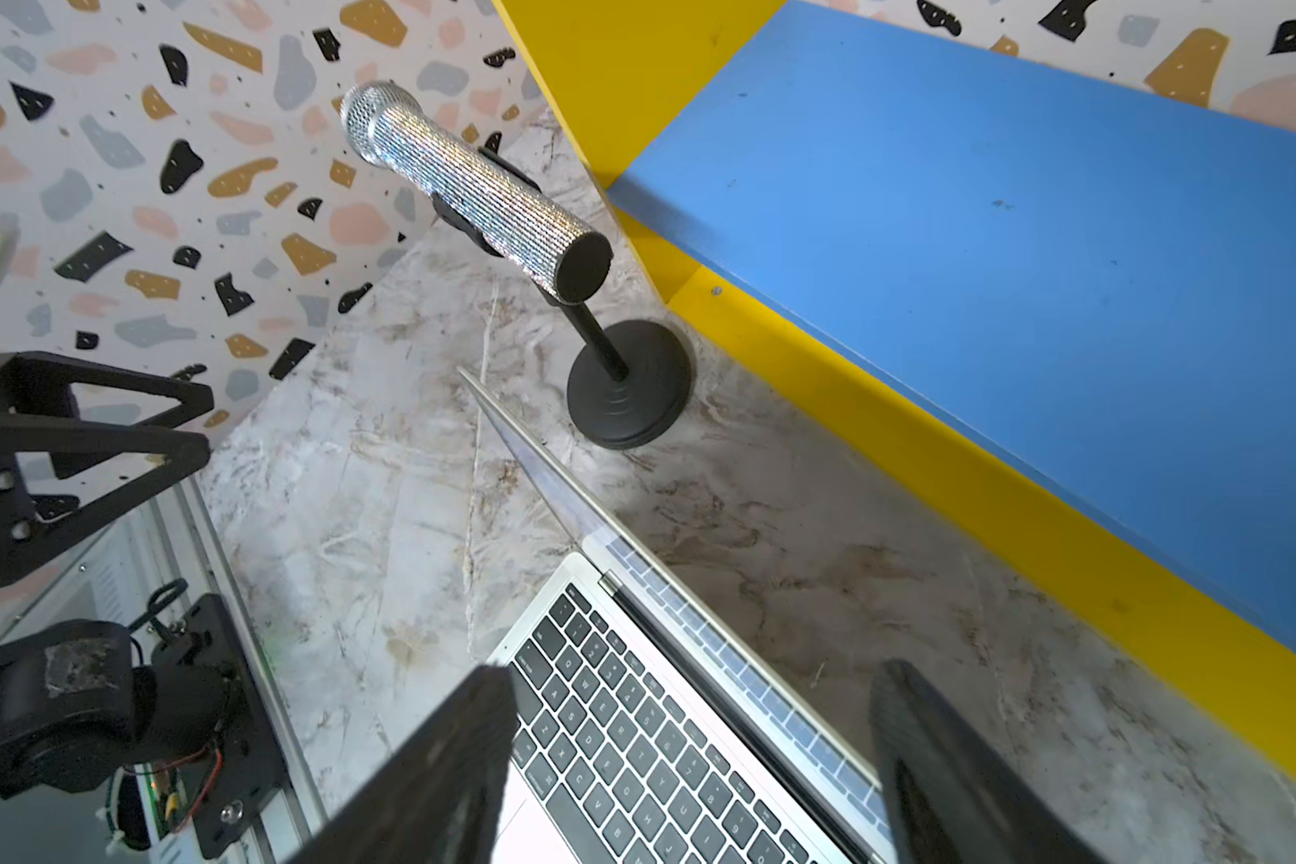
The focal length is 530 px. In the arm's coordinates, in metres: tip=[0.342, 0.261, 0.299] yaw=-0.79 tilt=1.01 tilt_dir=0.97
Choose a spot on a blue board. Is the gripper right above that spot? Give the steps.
Blue board: pixel (1161, 291)
Going straight down, the gripper lands at: (770, 701)
Offset right in the picture: about 0.173 m
Offset up in the picture: about 0.149 m
Picture right, in the arm's axes = (cos(yaw), sin(yaw)) = (cos(-0.79), sin(-0.79)) = (0.704, -0.710)
Picture up, in the arm's axes = (-sin(yaw), cos(yaw)) = (0.710, 0.704)
Move = offset right * picture right + offset up * picture up = 0.173 * (0.704, -0.710) + 0.149 * (0.710, 0.704) = (0.228, -0.018) m
Goal = tip + move = (0.342, 0.261) + (0.228, -0.018) = (0.570, 0.243) m
Distance to move = sqrt(0.228^2 + (-0.018)^2) = 0.229 m
Lined up (within 0.02 m)? 0.229 >= 0.02, so no
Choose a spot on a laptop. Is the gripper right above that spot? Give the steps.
Laptop: pixel (676, 759)
Going straight down, the gripper lands at: (770, 701)
Offset right in the picture: about -0.095 m
Offset up in the picture: about -0.027 m
Picture right, in the arm's axes = (cos(yaw), sin(yaw)) = (cos(-0.79), sin(-0.79)) = (0.704, -0.710)
Picture up, in the arm's axes = (-sin(yaw), cos(yaw)) = (0.710, 0.704)
Move = offset right * picture right + offset up * picture up = -0.095 * (0.704, -0.710) + (-0.027) * (0.710, 0.704) = (-0.086, 0.048) m
Goal = tip + move = (0.342, 0.261) + (-0.086, 0.048) = (0.256, 0.309) m
Distance to move = sqrt((-0.086)^2 + 0.048^2) = 0.098 m
Lined up (within 0.02 m)? 0.098 >= 0.02, so no
